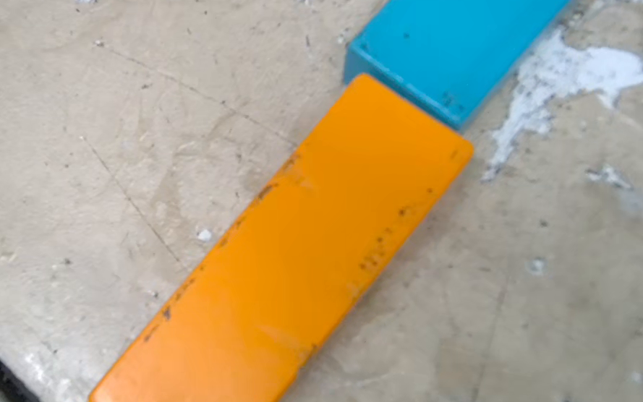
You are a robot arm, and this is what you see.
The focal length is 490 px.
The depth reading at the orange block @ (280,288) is 10 centimetres.
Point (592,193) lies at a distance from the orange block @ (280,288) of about 7 centimetres.
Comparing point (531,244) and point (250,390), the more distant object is point (531,244).
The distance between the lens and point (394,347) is 11 centimetres.
